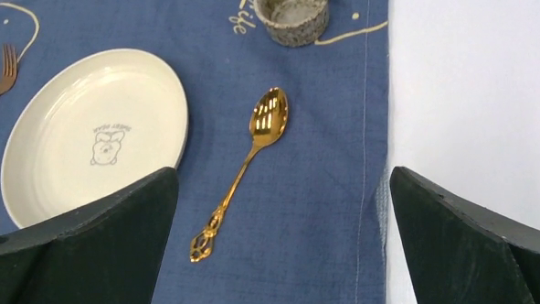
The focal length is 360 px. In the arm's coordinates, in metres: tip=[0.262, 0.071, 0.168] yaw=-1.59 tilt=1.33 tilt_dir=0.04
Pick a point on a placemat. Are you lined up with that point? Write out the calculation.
Placemat: at (293, 273)
Going straight down, the gripper lands at: (327, 234)
Error right in the picture ≈ -0.027 m
Error up in the picture ≈ -0.028 m
Picture right, in the arm's axes = (cos(yaw), sin(yaw)) = (cos(-1.59), sin(-1.59)) = (-0.019, -1.000)
Picture up, in the arm's axes = (-sin(yaw), cos(yaw)) = (1.000, -0.019)
Move = error right × picture right + error up × picture up = -0.027 × (-0.019, -1.000) + (-0.028) × (1.000, -0.019) = (-0.027, 0.028) m
Target = tip + move = (0.262, 0.071) + (-0.027, 0.028) = (0.235, 0.099) m
Distance to move = √((-0.027)² + 0.028²) = 0.039 m
Lined up (within 0.02 m)? 0.039 ≥ 0.02, so no
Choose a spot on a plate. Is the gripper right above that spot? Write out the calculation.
Plate: at (106, 124)
Going straight down, the gripper lands at: (327, 234)
Error right in the picture ≈ -0.223 m
Error up in the picture ≈ 0.118 m
Picture right, in the arm's axes = (cos(yaw), sin(yaw)) = (cos(-1.59), sin(-1.59)) = (-0.019, -1.000)
Picture up, in the arm's axes = (-sin(yaw), cos(yaw)) = (1.000, -0.019)
Move = error right × picture right + error up × picture up = -0.223 × (-0.019, -1.000) + 0.118 × (1.000, -0.019) = (0.122, 0.221) m
Target = tip + move = (0.262, 0.071) + (0.122, 0.221) = (0.384, 0.292) m
Distance to move = √(0.122² + 0.221²) = 0.252 m
Lined up (within 0.02 m)? 0.252 ≥ 0.02, so no
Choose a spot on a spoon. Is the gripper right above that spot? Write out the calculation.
Spoon: at (269, 119)
Going straight down, the gripper lands at: (327, 234)
Error right in the picture ≈ -0.046 m
Error up in the picture ≈ 0.099 m
Picture right, in the arm's axes = (cos(yaw), sin(yaw)) = (cos(-1.59), sin(-1.59)) = (-0.019, -1.000)
Picture up, in the arm's axes = (-sin(yaw), cos(yaw)) = (1.000, -0.019)
Move = error right × picture right + error up × picture up = -0.046 × (-0.019, -1.000) + 0.099 × (1.000, -0.019) = (0.100, 0.044) m
Target = tip + move = (0.262, 0.071) + (0.100, 0.044) = (0.362, 0.115) m
Distance to move = √(0.100² + 0.044²) = 0.109 m
Lined up (within 0.02 m)? 0.109 ≥ 0.02, so no
